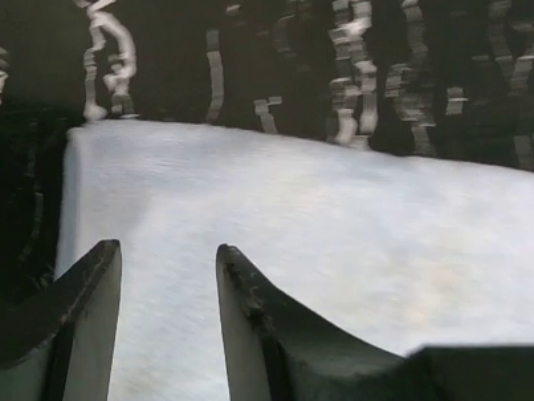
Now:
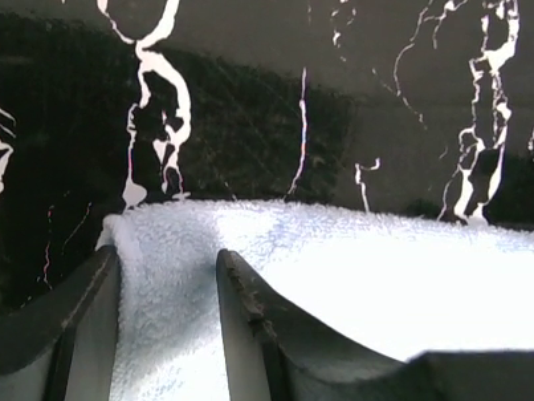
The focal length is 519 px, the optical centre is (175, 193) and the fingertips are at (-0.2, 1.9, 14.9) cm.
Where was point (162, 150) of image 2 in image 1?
[112, 82]
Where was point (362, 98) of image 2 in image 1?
[254, 53]
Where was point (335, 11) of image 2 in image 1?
out of view
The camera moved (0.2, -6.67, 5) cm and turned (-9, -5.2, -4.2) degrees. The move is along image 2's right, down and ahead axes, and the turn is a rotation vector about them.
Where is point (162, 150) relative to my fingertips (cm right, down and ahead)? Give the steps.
In image 1: (112, 82)
Lens distortion: small
With the camera's turn undone = (112, 82) rotated by (9, 5.2, 4.2) degrees = (169, -9)
Parallax in y = -9 - 150 = -159 px
Pixels from centre = -9 - 193 = -202 px
Depth = (focal length * move down - pixels from centre * move ahead) / parallax = (519 * (-6.67) - (-202) * 5) / (-159) = (-3461.73 - (-1010)) / (-159) = -2451.73 / (-159) = 15.4 cm
Right of the camera = (x - centre x) * depth / focal length = (162 - 175) * 15.4 / 519 = -0.4 cm
Down from the camera = (y - centre y) * depth / focal length = (150 - 193) * 15.4 / 519 = -1.3 cm
Offset = (right, down, depth) - fingertips = (-0.4, -1.3, 15.4) - (-0.2, 1.9, 14.9) = (-0.2, -3.2, 0.5) cm
Is that point where the fingertips would close? no
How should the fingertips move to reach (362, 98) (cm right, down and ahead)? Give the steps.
In image 1: (254, 53)
Lens distortion: small
With the camera's turn undone = (254, 53) rotated by (9, 5.2, 4.2) degrees = (323, -34)
Parallax in y = -34 - 98 = -132 px
Pixels from centre = -34 - 193 = -227 px
Depth = (focal length * move down - pixels from centre * move ahead) / parallax = (519 * (-6.67) - (-227) * 5) / (-132) = (-3461.73 - (-1135)) / (-132) = -2326.73 / (-132) = 17.6 cm
Right of the camera = (x - centre x) * depth / focal length = (362 - 175) * 17.6 / 519 = 6.3 cm
Down from the camera = (y - centre y) * depth / focal length = (98 - 193) * 17.6 / 519 = -3.2 cm
Offset = (right, down, depth) - fingertips = (6.3, -3.2, 17.6) - (-0.2, 1.9, 14.9) = (6.5, -5.1, 2.7) cm
Is that point where the fingertips would close? no
